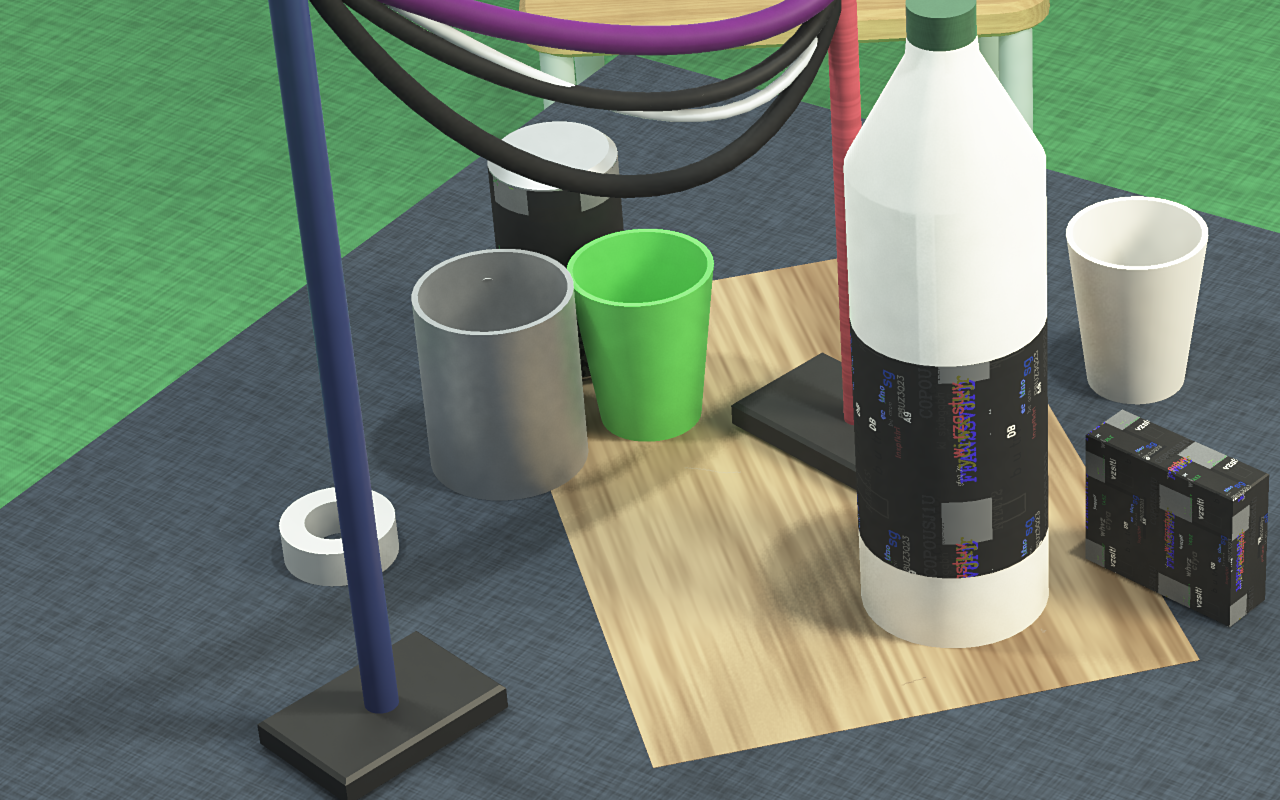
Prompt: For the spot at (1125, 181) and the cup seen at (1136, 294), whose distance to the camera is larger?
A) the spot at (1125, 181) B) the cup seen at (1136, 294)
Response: A

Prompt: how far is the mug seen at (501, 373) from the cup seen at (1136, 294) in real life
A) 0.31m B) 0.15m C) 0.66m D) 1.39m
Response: A

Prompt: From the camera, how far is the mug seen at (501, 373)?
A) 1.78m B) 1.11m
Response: A

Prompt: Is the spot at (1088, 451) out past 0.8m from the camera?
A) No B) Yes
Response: B

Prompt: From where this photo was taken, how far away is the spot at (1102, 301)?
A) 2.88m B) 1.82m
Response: B

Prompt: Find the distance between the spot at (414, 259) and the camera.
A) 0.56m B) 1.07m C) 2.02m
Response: C

